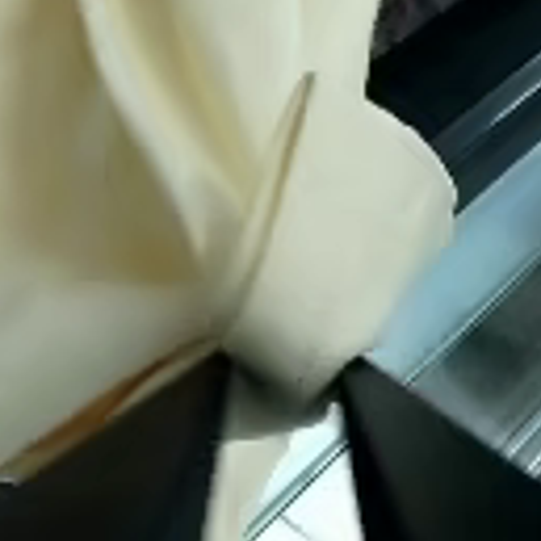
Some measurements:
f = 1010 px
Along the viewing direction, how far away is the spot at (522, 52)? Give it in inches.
Around 16.6 in
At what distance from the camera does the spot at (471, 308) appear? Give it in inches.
Around 15.5 in
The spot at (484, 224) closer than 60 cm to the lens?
Yes
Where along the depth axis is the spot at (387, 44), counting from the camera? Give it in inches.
Around 15.6 in
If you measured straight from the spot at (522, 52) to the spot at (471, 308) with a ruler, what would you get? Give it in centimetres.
Around 11.4 cm
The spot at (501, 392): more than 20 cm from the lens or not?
Yes
